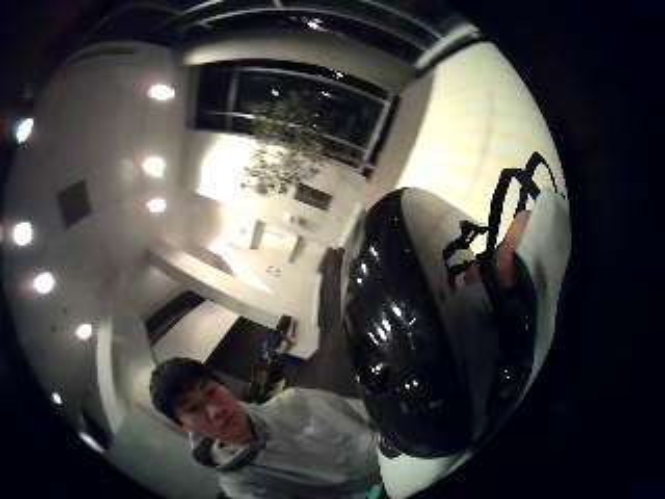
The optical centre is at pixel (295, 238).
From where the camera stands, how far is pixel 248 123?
261.1 centimetres

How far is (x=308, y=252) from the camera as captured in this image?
3269 mm

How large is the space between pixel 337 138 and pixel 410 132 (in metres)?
2.34

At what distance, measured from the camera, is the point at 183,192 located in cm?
329.6

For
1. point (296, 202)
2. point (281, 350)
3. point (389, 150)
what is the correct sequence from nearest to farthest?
point (389, 150) < point (281, 350) < point (296, 202)

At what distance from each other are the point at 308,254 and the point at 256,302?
1390 mm

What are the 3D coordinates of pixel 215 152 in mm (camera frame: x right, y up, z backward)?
(-1598, 1718, -2773)

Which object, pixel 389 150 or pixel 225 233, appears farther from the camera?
pixel 225 233

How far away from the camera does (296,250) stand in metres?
3.30

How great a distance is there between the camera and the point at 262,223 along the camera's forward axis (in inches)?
126.62

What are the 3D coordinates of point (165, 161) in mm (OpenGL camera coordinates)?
(-2746, 1640, -2587)

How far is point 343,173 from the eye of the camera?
2.52m

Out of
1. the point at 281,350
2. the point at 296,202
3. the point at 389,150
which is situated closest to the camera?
the point at 389,150

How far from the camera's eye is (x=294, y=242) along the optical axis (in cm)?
322.0

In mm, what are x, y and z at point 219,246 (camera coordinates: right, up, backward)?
(-1843, -196, -3695)

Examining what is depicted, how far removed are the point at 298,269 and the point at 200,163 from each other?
3126 millimetres

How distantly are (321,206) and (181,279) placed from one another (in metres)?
3.29

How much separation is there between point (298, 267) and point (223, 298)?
1.68 m

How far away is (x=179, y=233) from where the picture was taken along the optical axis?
3807 mm

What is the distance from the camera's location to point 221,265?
3.90 metres

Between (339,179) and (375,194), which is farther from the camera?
(339,179)

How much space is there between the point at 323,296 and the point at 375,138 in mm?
2945
